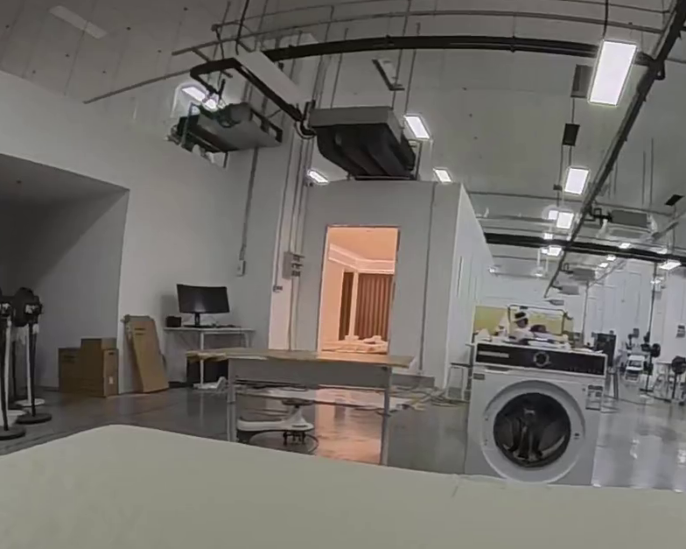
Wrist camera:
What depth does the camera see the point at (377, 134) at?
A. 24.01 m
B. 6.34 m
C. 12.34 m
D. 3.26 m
B
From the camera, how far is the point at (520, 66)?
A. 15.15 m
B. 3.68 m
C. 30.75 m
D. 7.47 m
D
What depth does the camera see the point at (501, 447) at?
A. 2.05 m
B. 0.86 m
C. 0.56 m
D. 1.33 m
A
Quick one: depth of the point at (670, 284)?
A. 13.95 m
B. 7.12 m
B
